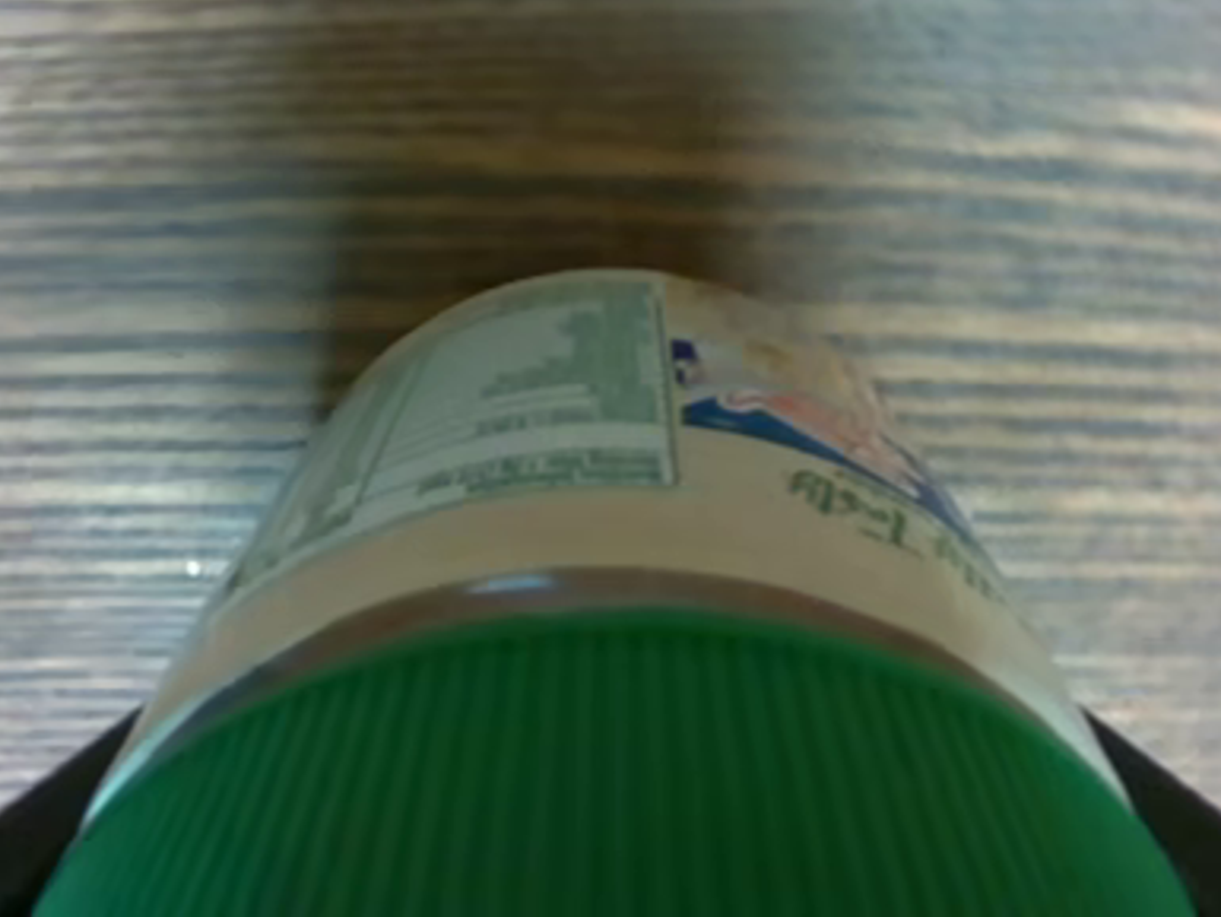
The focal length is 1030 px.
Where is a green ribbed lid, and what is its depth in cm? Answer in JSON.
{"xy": [686, 763], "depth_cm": 5.0}
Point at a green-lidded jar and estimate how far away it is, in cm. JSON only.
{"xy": [616, 664], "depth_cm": 5.5}
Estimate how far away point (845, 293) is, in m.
0.107
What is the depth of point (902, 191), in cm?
10.4
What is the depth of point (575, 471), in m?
0.068
